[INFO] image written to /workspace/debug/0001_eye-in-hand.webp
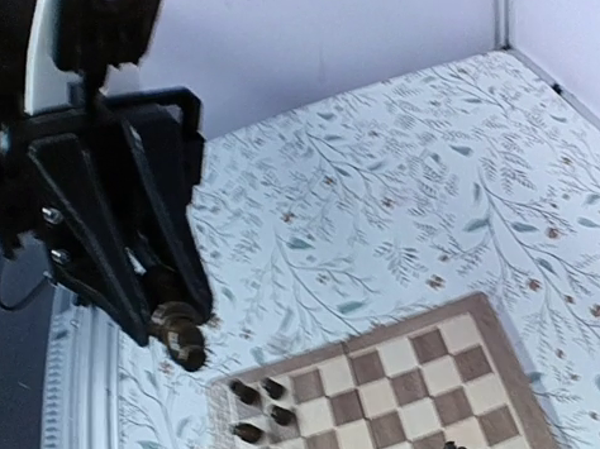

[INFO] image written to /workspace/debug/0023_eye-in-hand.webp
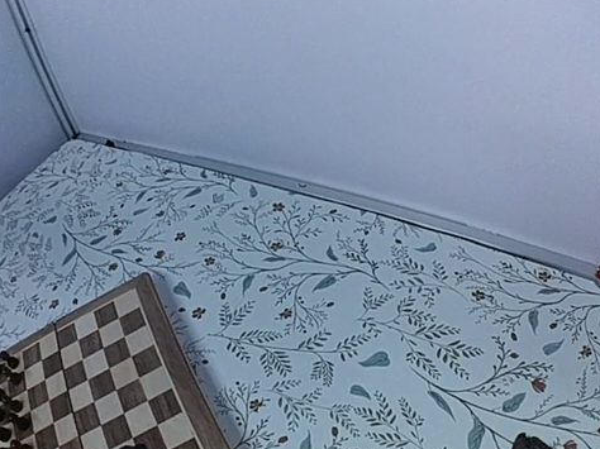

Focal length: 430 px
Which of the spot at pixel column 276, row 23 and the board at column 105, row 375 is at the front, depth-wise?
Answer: The board at column 105, row 375
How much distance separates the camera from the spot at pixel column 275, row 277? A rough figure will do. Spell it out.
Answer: Fifty-two centimetres
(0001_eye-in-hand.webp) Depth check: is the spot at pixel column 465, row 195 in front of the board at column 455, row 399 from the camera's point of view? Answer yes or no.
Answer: No
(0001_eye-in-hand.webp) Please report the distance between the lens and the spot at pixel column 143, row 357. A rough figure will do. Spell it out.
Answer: Forty-seven centimetres
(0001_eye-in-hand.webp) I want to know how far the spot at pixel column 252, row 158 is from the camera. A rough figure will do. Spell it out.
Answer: Sixty-five centimetres
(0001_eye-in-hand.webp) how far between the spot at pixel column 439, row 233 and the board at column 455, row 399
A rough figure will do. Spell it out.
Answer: Twenty centimetres
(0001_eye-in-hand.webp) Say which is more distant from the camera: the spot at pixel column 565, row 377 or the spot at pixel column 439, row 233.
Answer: The spot at pixel column 439, row 233
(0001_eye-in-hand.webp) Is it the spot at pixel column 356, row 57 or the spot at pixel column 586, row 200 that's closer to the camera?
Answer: The spot at pixel column 586, row 200
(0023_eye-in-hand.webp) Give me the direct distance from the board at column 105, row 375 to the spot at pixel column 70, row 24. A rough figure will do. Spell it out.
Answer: Sixty-five centimetres
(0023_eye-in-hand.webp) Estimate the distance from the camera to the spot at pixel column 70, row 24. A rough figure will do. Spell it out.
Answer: Sixty-nine centimetres
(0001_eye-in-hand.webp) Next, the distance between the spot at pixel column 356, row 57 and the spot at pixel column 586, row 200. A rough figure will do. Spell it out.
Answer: Forty-five centimetres
